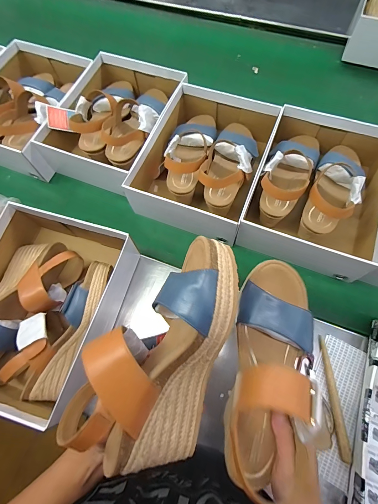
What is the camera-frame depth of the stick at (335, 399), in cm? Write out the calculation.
Edge pixels: (322, 337), (348, 464)
Physical span parallel to the image plane: about 21.1 cm
Span in the image = sqrt((348 - 322)^2 + (464 - 337)^2) = 130 px
Focal length: about 270 px
Distance = focal length * physical span / span in the image = 270 * 21.1 / 130 = 43.8 cm
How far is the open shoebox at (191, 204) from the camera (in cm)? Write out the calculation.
Edge pixels: (221, 92), (173, 227)
Physical span parallel to the image plane: about 31.4 cm
Span in the image = sqrt((221 - 173)^2 + (227 - 92)^2) = 143 px
Distance = focal length * physical span / span in the image = 270 * 31.4 / 143 = 59.3 cm
